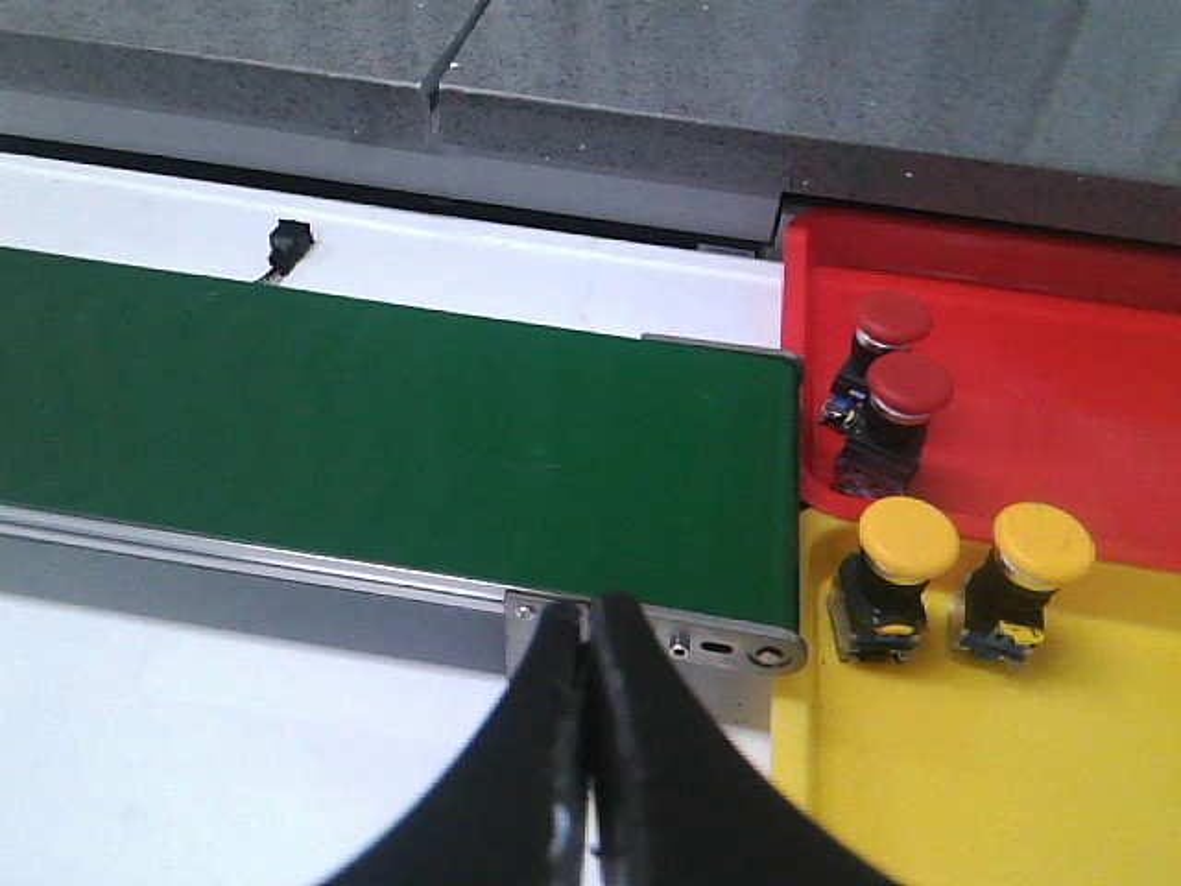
Is the breadth of the red button near (x=892, y=318) smaller than 3 inches?

Yes.

Between the red tray near (x=1056, y=333) and the yellow button near (x=908, y=536), what's the distance (inches)?

11.0 inches.

What distance is the yellow button near (x=908, y=536) from the camera at (inches)?

13.9 inches.

Who's closer to the camera, the red button near (x=892, y=318) or the red tray near (x=1056, y=333)?

The red button.

